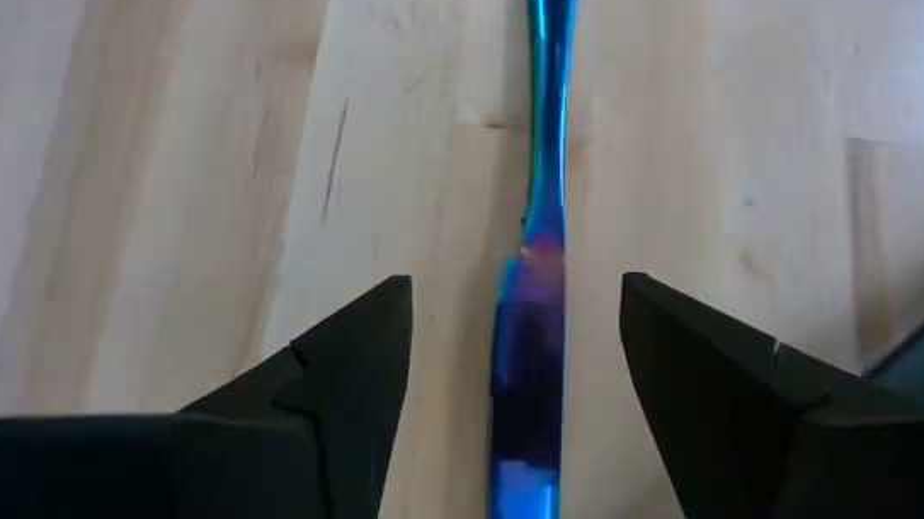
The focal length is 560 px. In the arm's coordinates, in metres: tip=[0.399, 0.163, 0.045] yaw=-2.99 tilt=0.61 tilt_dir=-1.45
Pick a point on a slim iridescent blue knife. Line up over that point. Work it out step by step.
Slim iridescent blue knife: at (535, 264)
Going straight down, the gripper lands at: (511, 318)
Error right in the image ≈ 0.006 m
Error up in the image ≈ 0.015 m
Image right, in the arm's axes = (cos(yaw), sin(yaw)) = (cos(-2.99), sin(-2.99)) = (-0.989, -0.151)
Image up, in the arm's axes = (-sin(yaw), cos(yaw)) = (0.151, -0.989)
Move = error right × image right + error up × image up = 0.006 × (-0.989, -0.151) + 0.015 × (0.151, -0.989) = (-0.004, -0.016) m
New position = tip + move = (0.399, 0.163) + (-0.004, -0.016) = (0.395, 0.147) m
Length of the move = √((-0.004)² + (-0.016)²) = 0.016 m
Lined up already (within 0.02 m)? 0.016 < 0.02, so yes
